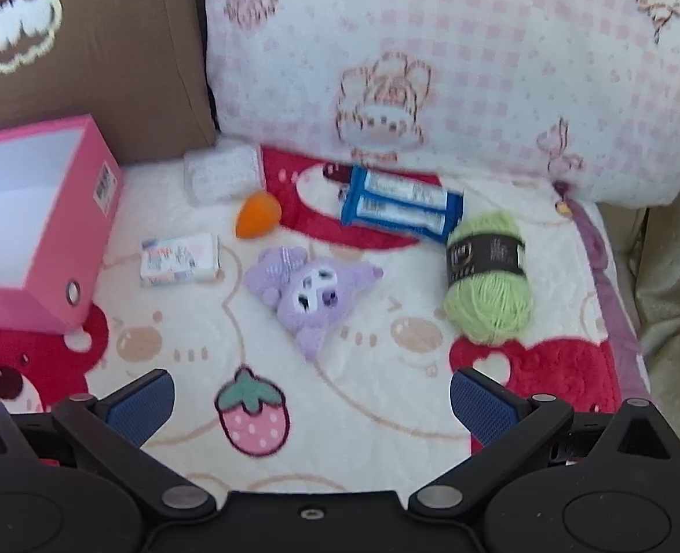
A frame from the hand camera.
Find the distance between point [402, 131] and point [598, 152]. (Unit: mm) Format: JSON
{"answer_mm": 243}
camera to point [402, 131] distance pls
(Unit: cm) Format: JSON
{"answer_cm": 45.3}
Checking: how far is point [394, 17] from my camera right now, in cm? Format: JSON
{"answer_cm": 35.7}
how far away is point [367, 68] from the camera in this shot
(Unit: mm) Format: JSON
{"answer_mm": 397}
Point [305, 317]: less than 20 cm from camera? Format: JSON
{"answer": false}
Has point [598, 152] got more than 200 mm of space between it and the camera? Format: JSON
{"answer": true}
